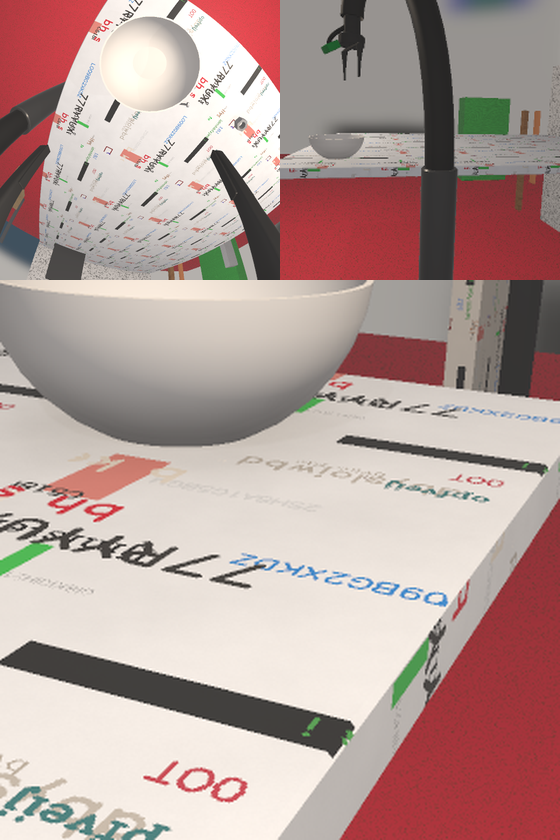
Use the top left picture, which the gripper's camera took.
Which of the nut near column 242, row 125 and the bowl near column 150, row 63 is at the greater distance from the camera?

nut

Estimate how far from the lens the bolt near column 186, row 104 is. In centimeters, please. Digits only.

33.3

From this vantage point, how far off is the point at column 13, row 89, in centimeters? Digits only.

104.0

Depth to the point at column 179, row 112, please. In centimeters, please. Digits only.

35.1

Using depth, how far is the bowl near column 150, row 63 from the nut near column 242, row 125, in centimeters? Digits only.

28.7

